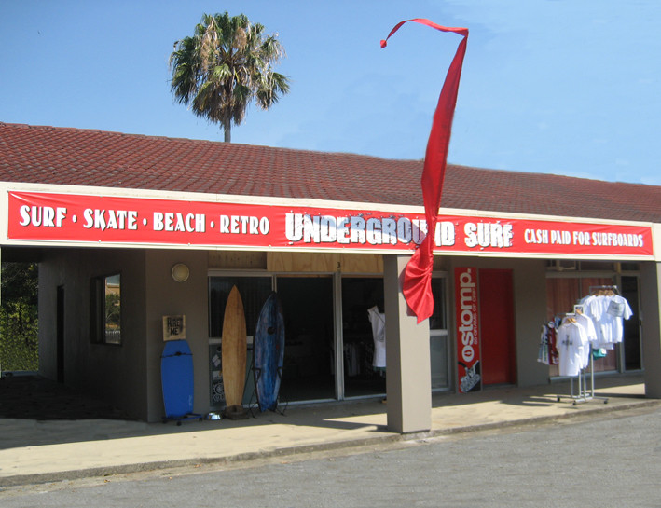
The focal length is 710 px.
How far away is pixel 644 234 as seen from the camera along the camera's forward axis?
1252 cm

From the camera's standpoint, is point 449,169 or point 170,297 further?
point 449,169

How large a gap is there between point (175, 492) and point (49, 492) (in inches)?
51.1

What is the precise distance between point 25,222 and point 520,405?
27.2ft

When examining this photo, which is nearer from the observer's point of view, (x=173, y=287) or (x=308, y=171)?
(x=173, y=287)

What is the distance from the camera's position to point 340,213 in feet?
31.0

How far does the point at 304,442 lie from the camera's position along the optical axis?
9039 millimetres

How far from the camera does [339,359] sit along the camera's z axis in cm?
1223

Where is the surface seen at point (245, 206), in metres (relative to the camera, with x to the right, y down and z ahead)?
(-1.06, -0.59, 8.84)

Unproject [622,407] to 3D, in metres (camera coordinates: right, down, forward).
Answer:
(4.76, 2.51, 11.54)

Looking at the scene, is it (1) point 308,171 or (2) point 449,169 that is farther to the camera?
(2) point 449,169

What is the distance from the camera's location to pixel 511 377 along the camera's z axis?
14047 mm

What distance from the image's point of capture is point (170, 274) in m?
10.8

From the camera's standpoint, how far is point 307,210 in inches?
364

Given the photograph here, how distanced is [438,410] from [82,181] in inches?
257

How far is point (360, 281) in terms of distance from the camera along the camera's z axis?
511 inches

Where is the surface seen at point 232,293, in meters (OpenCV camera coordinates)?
(-1.57, 0.63, 11.34)

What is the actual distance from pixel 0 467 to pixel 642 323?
1045 centimetres

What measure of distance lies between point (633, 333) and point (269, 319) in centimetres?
905

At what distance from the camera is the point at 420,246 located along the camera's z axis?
9750mm

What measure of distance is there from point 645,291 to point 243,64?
19.6m

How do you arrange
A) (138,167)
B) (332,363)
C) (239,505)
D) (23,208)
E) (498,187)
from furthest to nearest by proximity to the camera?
1. (498,187)
2. (332,363)
3. (138,167)
4. (23,208)
5. (239,505)

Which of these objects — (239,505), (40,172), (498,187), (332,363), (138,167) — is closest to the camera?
(239,505)
